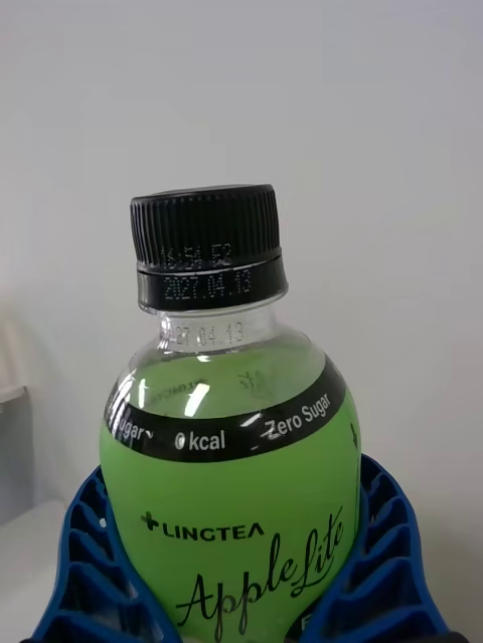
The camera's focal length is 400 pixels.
Query: how far is the surface at (388,235) from the surface at (384,40) in real life
(in inches) Round it.
Result: roughly 5 inches
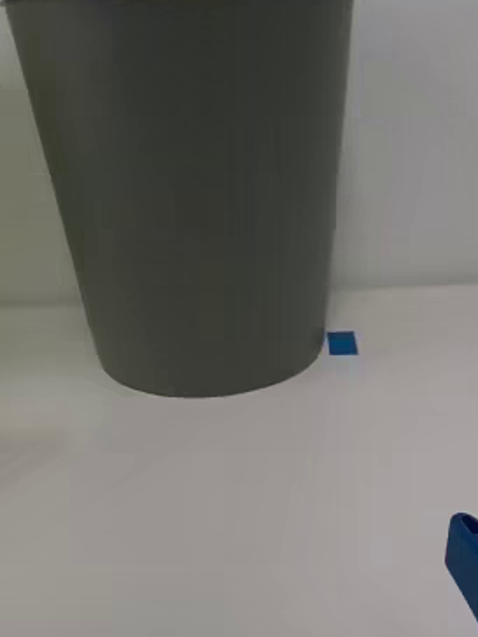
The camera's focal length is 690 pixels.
Query: how far is the gray bin located at (193,184) from the surface at (258,487) in real life
(in inches) Round it.
Result: roughly 6 inches
